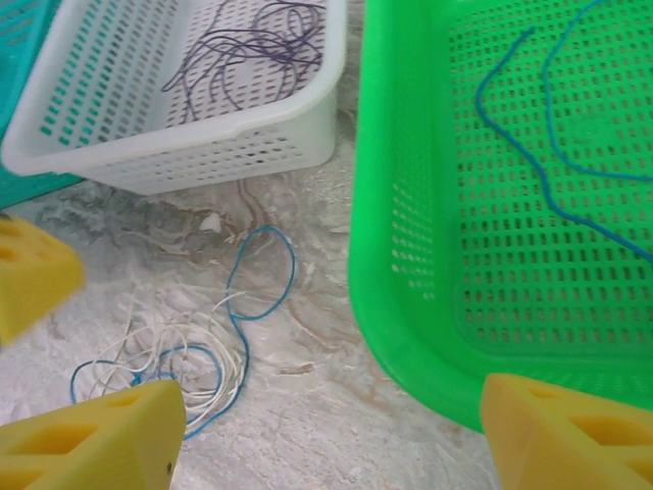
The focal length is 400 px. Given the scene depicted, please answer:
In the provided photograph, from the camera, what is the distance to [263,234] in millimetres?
318

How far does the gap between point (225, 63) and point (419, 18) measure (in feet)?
0.683

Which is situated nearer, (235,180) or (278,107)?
(278,107)

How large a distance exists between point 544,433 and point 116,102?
0.419 m

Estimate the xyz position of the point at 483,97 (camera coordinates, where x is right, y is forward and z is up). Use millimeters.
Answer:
(117, 297, 111)

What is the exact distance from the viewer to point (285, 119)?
0.717 feet

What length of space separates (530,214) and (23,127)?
36.9 cm

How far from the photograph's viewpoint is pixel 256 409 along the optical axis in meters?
0.263

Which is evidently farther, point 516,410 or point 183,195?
point 183,195

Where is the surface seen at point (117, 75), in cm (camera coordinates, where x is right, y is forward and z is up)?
(-20.2, 37.9, 16.4)

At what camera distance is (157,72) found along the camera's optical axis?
0.420m

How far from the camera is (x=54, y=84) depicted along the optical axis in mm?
325

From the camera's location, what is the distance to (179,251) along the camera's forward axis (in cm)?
33.8

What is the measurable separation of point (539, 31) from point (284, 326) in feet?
0.974

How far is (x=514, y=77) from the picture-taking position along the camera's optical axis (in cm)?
29.5

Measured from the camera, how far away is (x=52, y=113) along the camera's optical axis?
31.9cm

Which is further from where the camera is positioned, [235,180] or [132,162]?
[235,180]
